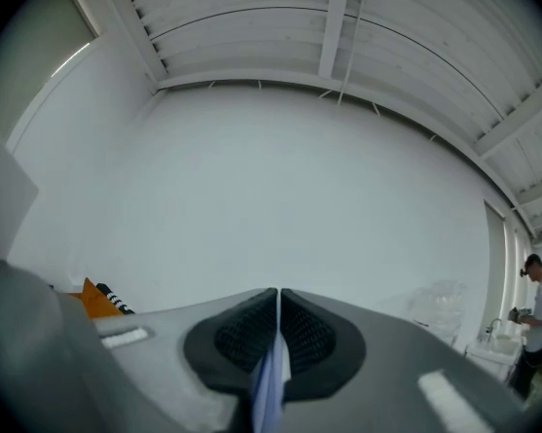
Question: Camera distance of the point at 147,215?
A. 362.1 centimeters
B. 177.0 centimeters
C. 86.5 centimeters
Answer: C

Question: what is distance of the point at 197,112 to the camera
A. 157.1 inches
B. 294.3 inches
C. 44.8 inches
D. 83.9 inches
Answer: C

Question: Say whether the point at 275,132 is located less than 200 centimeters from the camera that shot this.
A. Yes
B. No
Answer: A

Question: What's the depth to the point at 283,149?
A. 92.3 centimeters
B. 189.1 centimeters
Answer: A

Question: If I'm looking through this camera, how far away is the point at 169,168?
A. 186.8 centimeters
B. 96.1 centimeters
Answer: B

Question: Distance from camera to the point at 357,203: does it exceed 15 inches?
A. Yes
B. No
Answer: A

